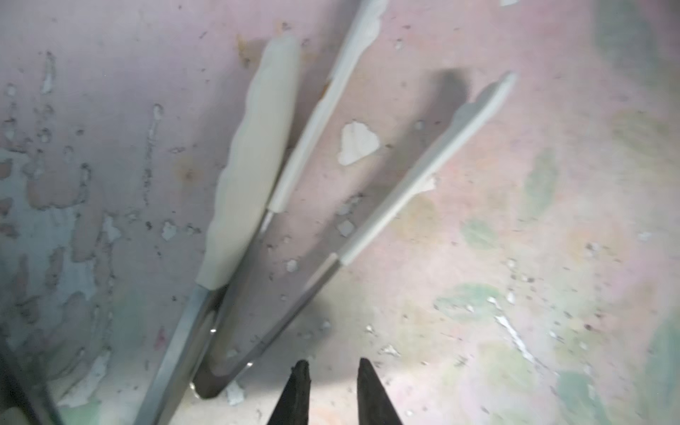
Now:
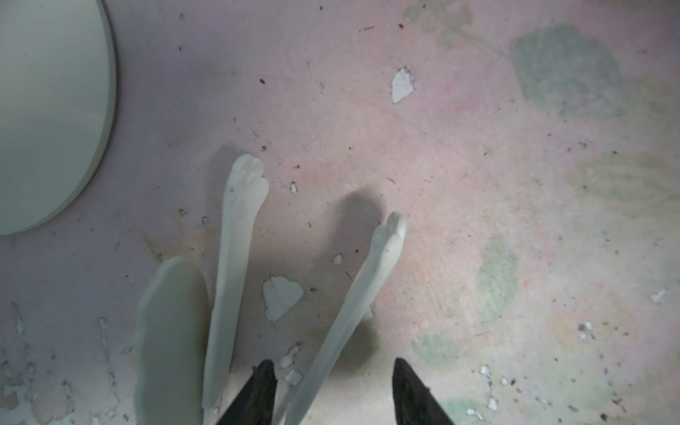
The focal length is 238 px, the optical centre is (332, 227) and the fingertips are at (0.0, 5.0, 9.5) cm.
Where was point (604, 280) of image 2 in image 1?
[612, 211]
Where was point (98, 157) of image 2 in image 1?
out of view
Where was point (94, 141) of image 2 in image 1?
out of view
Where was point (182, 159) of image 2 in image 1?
out of view
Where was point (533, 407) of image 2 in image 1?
[540, 306]
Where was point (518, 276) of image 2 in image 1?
[555, 188]
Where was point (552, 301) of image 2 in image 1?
[574, 217]
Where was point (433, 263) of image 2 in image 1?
[496, 156]
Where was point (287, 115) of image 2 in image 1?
out of view
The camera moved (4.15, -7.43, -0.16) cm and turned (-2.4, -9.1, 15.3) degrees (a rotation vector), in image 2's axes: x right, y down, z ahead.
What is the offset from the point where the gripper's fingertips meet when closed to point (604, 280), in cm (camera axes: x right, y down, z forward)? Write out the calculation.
In image 1: (612, 211)
Lens distortion: small
Corrected for the turn = (612, 211) rotated by (2.4, 9.1, -15.3) degrees = (707, 98)
Shift in y = 98 - 280 = -182 px
Pixels from centre = 98 - 227 = -129 px
Depth = (focal length * move down - pixels from centre * move ahead) / shift = (238 * (-7.43) - (-129) * (-0.16)) / (-182) = (-1768.34 - 20.64) / (-182) = -1788.98 / (-182) = 9.8 cm
Right of the camera: about 11.3 cm
Down from the camera: about 2.0 cm
Offset = (right, down, depth) - fingertips = (11.3, 2.0, 9.8) - (0.0, 5.0, 9.5) = (11.3, -3.0, 0.3) cm
Is that point where the fingertips would close? no
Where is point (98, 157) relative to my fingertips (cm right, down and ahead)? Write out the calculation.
In image 1: out of view, so can't triangulate
Estimated depth: about 10.4 cm
Right of the camera: about -10.2 cm
Down from the camera: about -2.9 cm
Offset = (right, down, depth) - fingertips = (-10.2, -2.9, 10.4) - (0.0, 5.0, 9.5) = (-10.2, -7.9, 0.9) cm
Is that point where the fingertips would close? no
